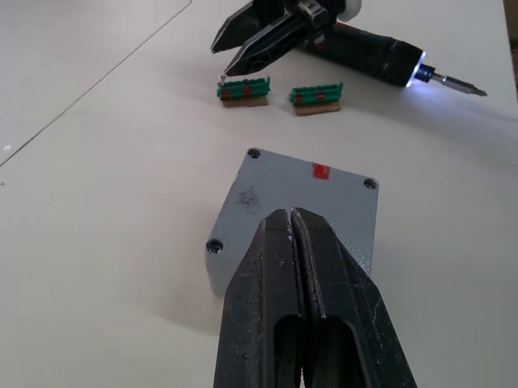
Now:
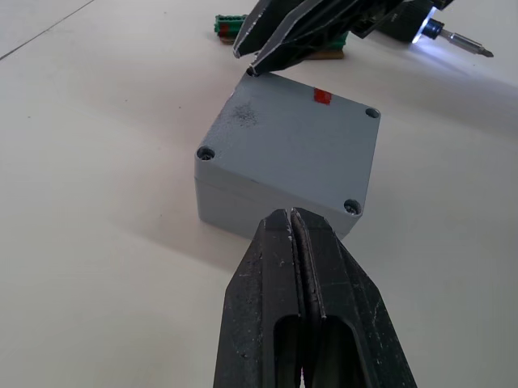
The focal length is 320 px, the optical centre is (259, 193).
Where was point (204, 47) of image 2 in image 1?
[207, 113]
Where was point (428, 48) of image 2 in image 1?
[422, 90]
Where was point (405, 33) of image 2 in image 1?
[398, 79]
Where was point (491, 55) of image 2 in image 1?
[485, 94]
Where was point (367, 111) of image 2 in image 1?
[366, 181]
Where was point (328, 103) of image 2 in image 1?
[326, 177]
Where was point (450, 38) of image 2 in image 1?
[442, 81]
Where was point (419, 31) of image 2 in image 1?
[412, 76]
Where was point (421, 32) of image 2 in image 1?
[413, 77]
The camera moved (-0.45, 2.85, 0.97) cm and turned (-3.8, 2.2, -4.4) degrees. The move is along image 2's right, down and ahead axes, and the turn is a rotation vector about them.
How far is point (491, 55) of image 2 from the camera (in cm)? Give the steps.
Match in image 1: (485, 94)
Lens distortion: small
With the camera's turn undone = (485, 94) rotated by (3.8, -2.2, 4.4) degrees = (479, 90)
Parallax in y = 90 − 55 = 35 px
Pixels from centre = 90 − 193 = -103 px
Depth = (focal length × move down − pixels from centre × move ahead) / parallax = (320 × 2.85 − (-103) × 0.97) / 35 = (912 − (-99.91)) / 35 = 1011.91 / 35 = 28.9 cm
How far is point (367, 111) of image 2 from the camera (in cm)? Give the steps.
Match in image 1: (366, 181)
Lens distortion: small
With the camera's turn undone = (366, 181) rotated by (3.8, -2.2, 4.4) degrees = (354, 168)
Parallax in y = 168 − 111 = 57 px
Pixels from centre = 168 − 193 = -25 px
Depth = (focal length × move down − pixels from centre × move ahead) / parallax = (320 × 2.85 − (-25) × 0.97) / 57 = (912 − (-24.25)) / 57 = 936.25 / 57 = 16.4 cm
